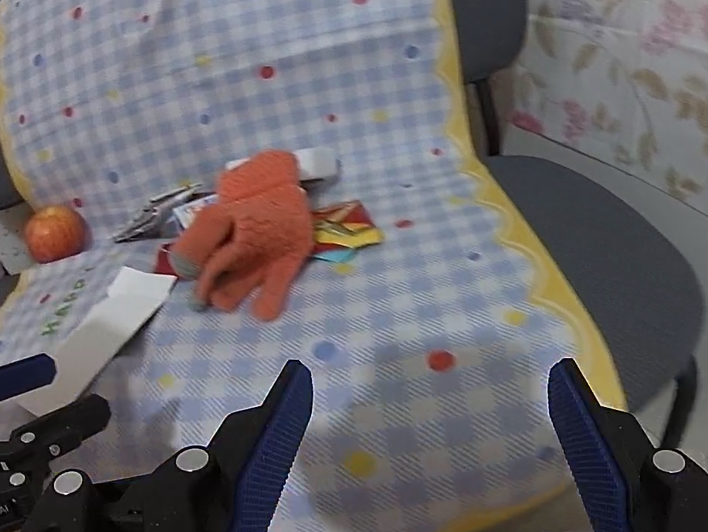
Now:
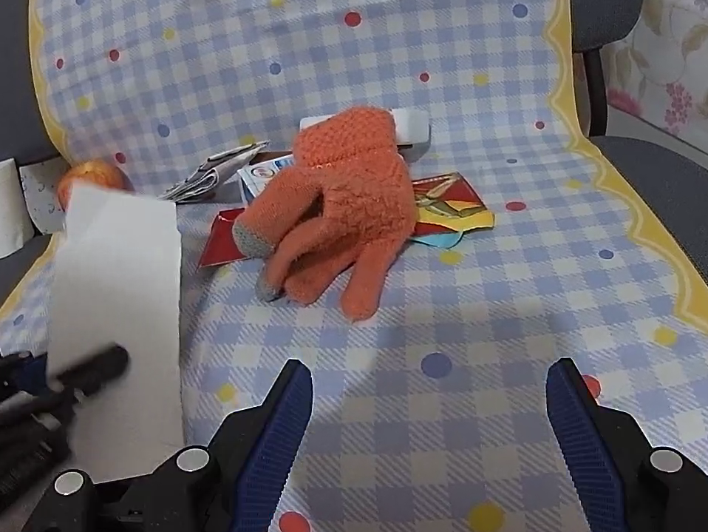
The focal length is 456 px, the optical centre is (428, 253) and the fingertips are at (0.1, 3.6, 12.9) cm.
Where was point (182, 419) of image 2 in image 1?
[128, 401]
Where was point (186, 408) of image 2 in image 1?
[131, 392]
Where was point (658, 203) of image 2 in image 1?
[530, 210]
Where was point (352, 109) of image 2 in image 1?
[263, 153]
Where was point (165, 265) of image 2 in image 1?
[119, 293]
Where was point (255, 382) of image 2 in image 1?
[190, 371]
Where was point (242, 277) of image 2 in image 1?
[178, 294]
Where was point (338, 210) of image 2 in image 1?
[246, 235]
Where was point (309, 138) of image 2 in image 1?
[227, 179]
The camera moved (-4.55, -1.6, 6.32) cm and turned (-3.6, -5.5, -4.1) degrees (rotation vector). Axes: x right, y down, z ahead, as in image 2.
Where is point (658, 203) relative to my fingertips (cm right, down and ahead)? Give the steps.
In image 1: (530, 210)
Lens distortion: too large to triangulate
Depth by eye ~ 31.0 cm
Right of the camera ~ 17.3 cm
Down from the camera ~ -3.8 cm
Offset = (right, down, depth) - fingertips = (17.3, -3.8, 31.0) - (0.1, 3.6, 12.9) = (17.2, -7.4, 18.1) cm
Between the fingers? no
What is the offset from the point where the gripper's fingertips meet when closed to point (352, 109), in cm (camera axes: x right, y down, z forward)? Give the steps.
In image 1: (263, 153)
Lens distortion: too large to triangulate
Depth by eye ~ 31.3 cm
Right of the camera ~ -5.4 cm
Down from the camera ~ -10.3 cm
Offset = (right, down, depth) - fingertips = (-5.4, -10.3, 31.3) - (0.1, 3.6, 12.9) = (-5.5, -13.9, 18.4) cm
Between the fingers? no
